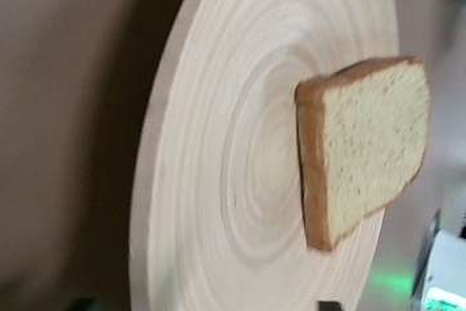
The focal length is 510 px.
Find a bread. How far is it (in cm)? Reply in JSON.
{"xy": [364, 114], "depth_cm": 31.9}
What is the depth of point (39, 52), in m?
0.160
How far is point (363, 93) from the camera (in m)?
0.315
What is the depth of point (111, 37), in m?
0.185
